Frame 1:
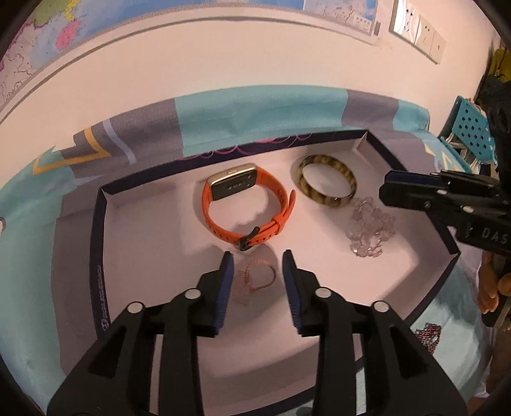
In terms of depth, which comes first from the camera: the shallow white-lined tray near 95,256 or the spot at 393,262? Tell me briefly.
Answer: The shallow white-lined tray near 95,256 is closer to the camera.
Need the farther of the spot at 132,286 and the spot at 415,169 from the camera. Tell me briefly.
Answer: The spot at 415,169 is more distant.
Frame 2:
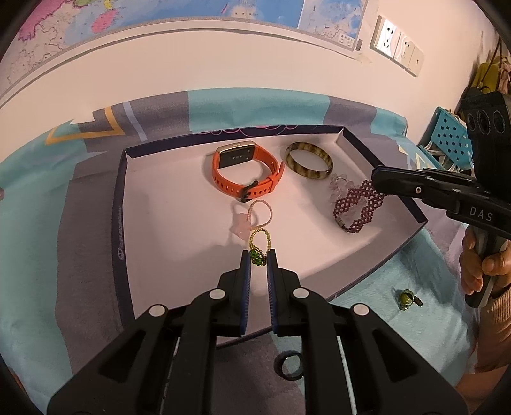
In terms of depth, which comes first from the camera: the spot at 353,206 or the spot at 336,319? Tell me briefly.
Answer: I'd say the spot at 336,319.
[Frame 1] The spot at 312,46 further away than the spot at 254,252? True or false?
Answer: true
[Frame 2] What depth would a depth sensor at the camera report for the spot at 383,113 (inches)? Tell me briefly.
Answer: I'd estimate 15.4 in.
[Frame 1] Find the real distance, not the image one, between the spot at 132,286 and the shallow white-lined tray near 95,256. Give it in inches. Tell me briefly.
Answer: It's about 1.4 in.
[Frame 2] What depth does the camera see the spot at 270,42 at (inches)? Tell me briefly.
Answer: It's roughly 8.5 in from the lens.
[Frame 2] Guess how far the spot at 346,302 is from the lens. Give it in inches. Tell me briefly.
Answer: Somewhere near 5.3 in.
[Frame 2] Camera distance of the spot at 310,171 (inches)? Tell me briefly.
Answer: Close to 8.2 in.
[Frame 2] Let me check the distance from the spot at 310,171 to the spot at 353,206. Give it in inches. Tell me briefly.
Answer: roughly 2.6 in
